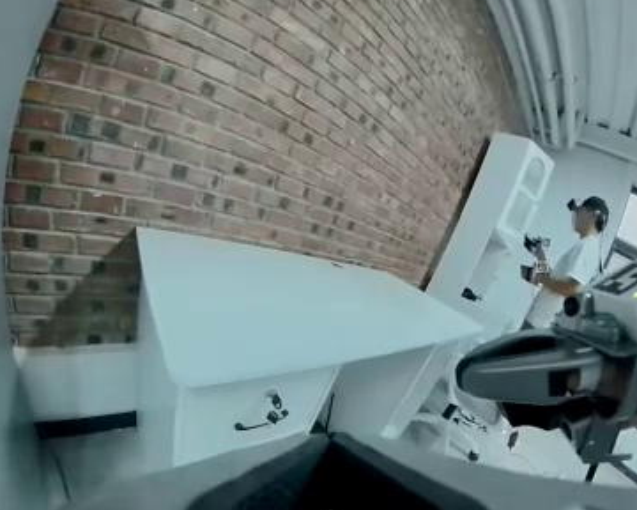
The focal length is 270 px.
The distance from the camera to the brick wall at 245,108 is 0.76 m.
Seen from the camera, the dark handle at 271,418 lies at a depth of 0.41 m.
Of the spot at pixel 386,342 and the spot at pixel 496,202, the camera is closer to the spot at pixel 386,342.
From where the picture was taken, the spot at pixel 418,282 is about 1.91 m away.
